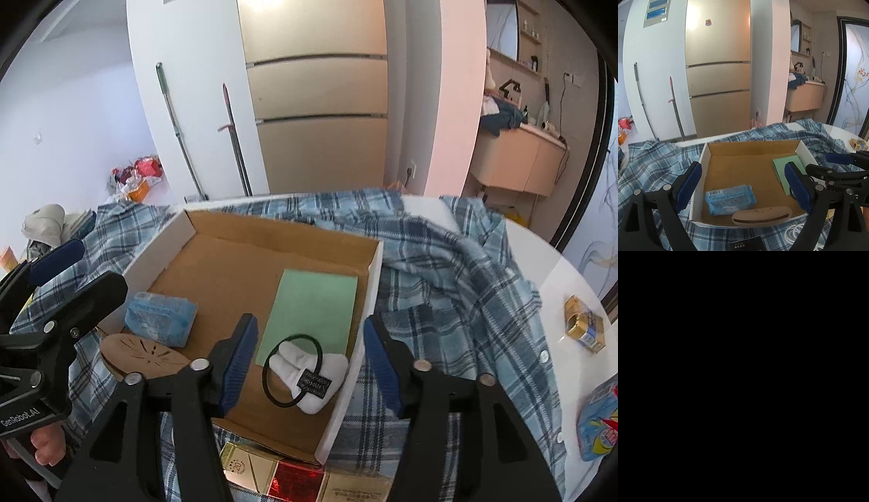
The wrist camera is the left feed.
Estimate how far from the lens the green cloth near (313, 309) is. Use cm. About 20.0 cm
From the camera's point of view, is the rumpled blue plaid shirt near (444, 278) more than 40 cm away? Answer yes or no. No
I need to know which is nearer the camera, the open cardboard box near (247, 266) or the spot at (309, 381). The spot at (309, 381)
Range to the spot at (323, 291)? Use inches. About 8.2 in
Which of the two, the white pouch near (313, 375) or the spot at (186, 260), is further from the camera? The spot at (186, 260)
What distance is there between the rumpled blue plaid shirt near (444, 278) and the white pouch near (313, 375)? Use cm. About 15.3 cm
